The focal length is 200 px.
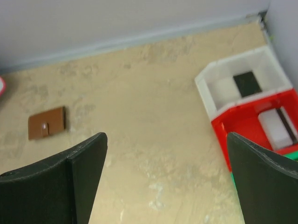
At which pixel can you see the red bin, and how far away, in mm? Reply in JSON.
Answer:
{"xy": [218, 128], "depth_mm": 433}

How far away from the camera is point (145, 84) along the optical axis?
0.57 meters

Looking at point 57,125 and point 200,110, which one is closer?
point 200,110

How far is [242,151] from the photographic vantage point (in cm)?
11.4

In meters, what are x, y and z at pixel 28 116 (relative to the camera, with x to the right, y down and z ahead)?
(-0.351, 0.013, 0.626)

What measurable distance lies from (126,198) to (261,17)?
0.62m

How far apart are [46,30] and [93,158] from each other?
23.73 inches

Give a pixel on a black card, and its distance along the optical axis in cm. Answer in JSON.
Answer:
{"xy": [247, 84], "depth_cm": 49.6}

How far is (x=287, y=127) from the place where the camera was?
41.8cm

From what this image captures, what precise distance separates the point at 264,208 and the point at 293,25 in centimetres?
50.6

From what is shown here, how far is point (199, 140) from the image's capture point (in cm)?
47.7

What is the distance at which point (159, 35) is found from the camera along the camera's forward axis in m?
0.63

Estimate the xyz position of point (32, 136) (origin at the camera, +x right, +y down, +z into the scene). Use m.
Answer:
(-0.313, 0.066, 0.574)

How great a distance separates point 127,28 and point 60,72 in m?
0.25

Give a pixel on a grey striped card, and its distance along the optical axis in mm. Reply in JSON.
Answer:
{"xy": [278, 127], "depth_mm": 422}

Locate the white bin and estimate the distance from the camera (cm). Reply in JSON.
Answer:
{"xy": [204, 93], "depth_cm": 47.9}

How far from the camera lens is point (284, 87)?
403 mm

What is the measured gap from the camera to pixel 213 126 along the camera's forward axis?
448 mm

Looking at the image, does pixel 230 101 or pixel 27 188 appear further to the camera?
pixel 230 101

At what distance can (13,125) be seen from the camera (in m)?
0.63

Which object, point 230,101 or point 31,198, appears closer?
point 31,198
